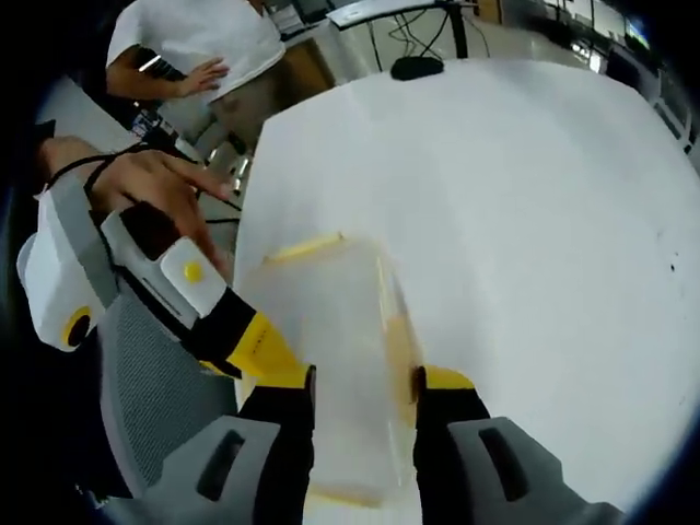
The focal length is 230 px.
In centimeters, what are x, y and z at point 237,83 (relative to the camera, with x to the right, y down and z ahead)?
(-34.8, -52.3, 44.2)

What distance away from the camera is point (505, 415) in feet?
0.424

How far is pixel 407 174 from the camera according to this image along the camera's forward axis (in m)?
0.232

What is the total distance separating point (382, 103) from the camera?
0.968 feet

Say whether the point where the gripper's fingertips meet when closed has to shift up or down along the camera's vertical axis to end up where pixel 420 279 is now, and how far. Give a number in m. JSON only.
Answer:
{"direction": "up", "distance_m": 0.044}

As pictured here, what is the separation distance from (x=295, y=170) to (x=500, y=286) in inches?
11.31

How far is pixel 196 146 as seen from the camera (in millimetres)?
1216

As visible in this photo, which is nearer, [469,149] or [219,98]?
[469,149]

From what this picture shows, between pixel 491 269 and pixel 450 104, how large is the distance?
0.246m

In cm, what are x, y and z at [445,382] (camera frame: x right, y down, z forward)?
(3.7, 5.0, 8.5)

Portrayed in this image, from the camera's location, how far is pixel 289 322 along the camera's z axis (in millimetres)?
221

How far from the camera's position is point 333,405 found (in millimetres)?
180

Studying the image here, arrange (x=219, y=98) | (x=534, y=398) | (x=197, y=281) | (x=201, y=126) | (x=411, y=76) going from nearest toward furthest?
(x=197, y=281) < (x=534, y=398) < (x=411, y=76) < (x=219, y=98) < (x=201, y=126)

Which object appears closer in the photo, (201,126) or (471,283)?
(471,283)

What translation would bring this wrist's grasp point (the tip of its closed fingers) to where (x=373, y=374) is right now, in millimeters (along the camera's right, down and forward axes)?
(1, 35, 51)

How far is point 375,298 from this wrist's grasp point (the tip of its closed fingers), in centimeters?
7.7

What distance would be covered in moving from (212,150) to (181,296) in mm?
1773

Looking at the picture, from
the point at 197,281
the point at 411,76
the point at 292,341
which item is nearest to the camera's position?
the point at 197,281

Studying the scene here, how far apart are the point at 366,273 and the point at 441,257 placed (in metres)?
0.068

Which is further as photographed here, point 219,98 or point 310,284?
point 219,98

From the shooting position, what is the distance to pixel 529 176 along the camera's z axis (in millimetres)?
183

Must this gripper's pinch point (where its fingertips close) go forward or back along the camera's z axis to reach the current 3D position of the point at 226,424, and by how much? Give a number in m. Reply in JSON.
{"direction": "back", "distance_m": 0.080}

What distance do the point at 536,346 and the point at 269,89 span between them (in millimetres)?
826

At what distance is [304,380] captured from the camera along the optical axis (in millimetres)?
88

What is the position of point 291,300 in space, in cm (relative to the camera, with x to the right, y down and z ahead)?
(-6.9, 3.5, 22.9)

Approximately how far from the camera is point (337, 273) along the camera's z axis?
0.221 meters

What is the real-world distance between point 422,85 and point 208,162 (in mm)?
1671
